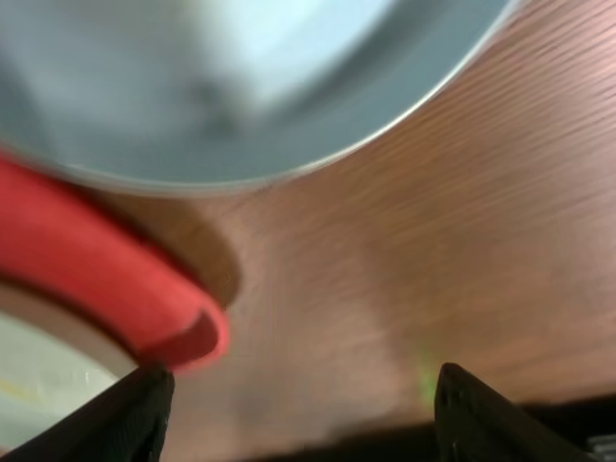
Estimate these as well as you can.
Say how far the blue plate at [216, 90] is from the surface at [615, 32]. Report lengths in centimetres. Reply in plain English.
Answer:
The blue plate at [216, 90] and the surface at [615, 32] are 10.8 centimetres apart.
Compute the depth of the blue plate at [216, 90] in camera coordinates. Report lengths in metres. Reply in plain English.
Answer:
From the lens, the blue plate at [216, 90] is about 0.126 metres away.
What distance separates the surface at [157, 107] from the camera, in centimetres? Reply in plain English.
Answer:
The surface at [157, 107] lies at roughly 12.8 centimetres from the camera.
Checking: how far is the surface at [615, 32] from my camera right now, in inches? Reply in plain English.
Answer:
From where the picture was taken, the surface at [615, 32] is about 4.2 inches away.
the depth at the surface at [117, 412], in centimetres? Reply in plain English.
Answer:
The distance between the lens and the surface at [117, 412] is 7.0 centimetres.
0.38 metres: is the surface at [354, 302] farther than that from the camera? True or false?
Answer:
False
